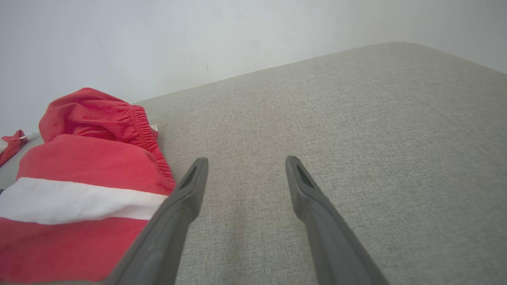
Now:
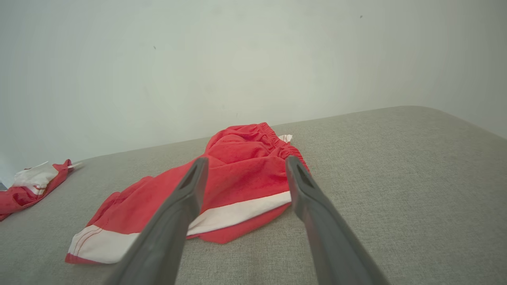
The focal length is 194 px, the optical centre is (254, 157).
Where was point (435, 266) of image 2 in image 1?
[413, 188]
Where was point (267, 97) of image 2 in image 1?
[238, 42]
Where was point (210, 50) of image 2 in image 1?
out of view
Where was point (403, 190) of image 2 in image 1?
[381, 117]
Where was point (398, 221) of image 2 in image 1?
[374, 148]
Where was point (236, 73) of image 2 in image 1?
[199, 13]
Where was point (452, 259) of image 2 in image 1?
[432, 179]
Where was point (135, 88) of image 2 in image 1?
[83, 41]
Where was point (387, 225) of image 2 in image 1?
[362, 152]
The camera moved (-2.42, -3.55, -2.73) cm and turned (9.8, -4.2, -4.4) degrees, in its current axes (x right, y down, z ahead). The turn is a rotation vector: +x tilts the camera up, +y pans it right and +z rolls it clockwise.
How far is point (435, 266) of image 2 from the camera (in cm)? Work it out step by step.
In image 1: (413, 188)
Lens distortion: too large to triangulate
Depth by eye: about 15.6 cm
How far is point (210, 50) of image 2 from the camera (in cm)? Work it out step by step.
In image 1: out of view, so can't triangulate
Depth by eye: about 56.5 cm
